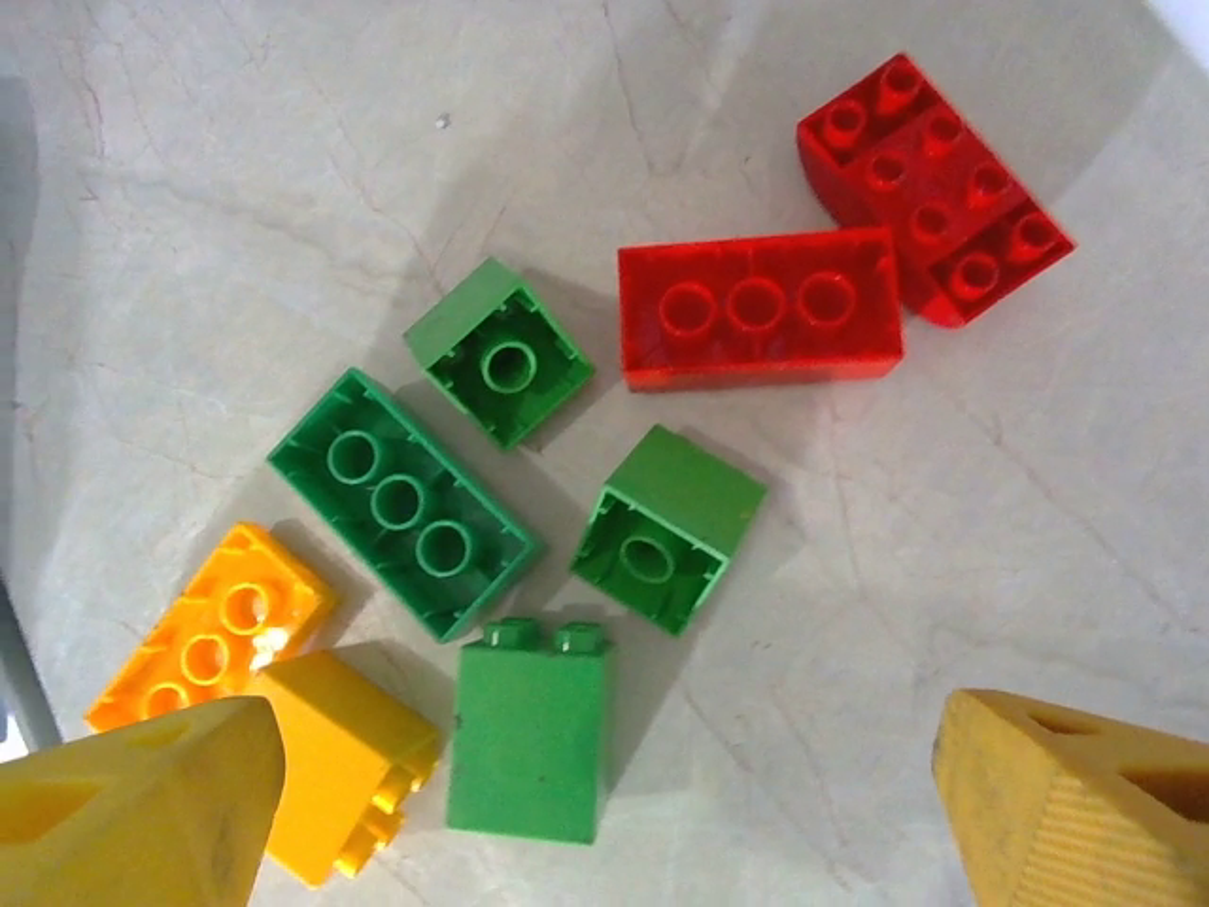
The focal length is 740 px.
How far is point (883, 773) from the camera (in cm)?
17.5
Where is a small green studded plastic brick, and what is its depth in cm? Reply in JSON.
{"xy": [488, 344], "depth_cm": 17.9}
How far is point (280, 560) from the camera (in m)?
0.185
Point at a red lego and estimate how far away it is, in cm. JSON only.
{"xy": [892, 159], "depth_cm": 17.3}
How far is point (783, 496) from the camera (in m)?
0.187
